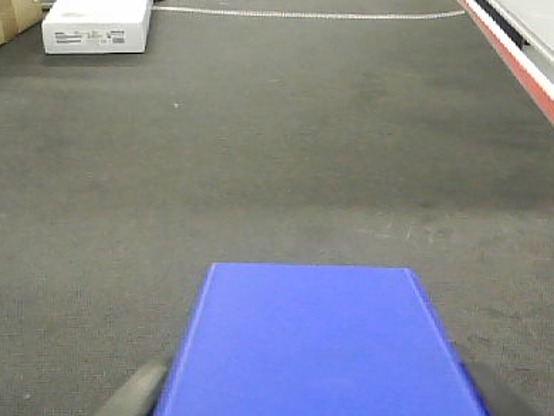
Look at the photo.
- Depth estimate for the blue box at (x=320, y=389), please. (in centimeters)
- 9.7 centimeters
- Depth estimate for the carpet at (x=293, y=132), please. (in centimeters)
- 80.7 centimeters
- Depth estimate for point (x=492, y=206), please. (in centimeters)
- 65.0 centimeters
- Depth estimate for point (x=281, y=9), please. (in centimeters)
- 134.2 centimeters
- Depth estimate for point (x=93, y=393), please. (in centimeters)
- 43.5 centimeters
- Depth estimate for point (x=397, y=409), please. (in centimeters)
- 9.4 centimeters
